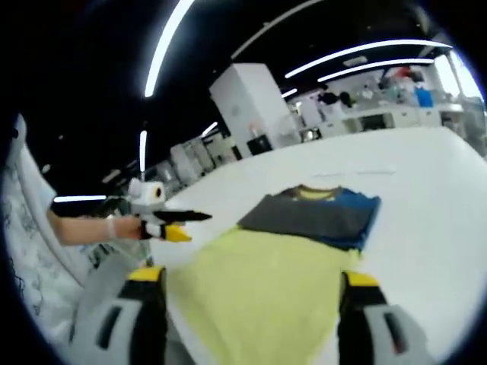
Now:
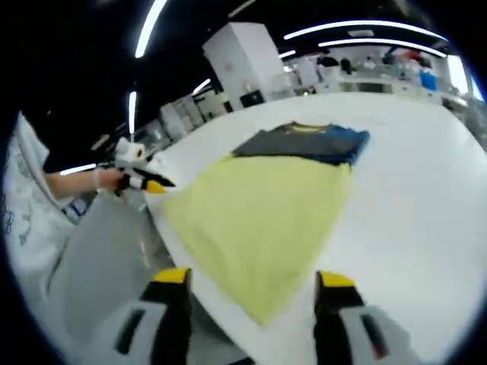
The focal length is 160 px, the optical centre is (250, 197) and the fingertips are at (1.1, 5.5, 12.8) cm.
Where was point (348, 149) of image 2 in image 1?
[358, 229]
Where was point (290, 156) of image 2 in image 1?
[298, 236]
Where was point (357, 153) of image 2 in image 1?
[367, 231]
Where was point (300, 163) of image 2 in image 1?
[308, 247]
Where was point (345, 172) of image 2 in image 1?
[354, 260]
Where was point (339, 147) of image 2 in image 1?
[349, 226]
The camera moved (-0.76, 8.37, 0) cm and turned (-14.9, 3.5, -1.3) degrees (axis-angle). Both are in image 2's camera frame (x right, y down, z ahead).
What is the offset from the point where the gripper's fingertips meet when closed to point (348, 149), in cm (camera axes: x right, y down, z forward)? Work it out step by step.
Same point in image 1: (358, 229)
Lens distortion: too large to triangulate
Estimated depth ≈ 24.2 cm
Right of the camera ≈ 17.7 cm
Down from the camera ≈ -8.7 cm
Offset = (right, down, depth) - fingertips = (17.7, -8.7, 24.2) - (1.1, 5.5, 12.8) = (16.6, -14.2, 11.4) cm
Would the fingertips close on that exact spot? no
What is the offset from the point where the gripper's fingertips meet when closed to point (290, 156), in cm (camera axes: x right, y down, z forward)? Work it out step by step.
Same point in image 1: (298, 236)
Lens distortion: too large to triangulate
Estimated depth ≈ 32.0 cm
Right of the camera ≈ 8.3 cm
Down from the camera ≈ -8.6 cm
Offset = (right, down, depth) - fingertips = (8.3, -8.6, 32.0) - (1.1, 5.5, 12.8) = (7.2, -14.1, 19.2) cm
Would the fingertips close on that exact spot? no
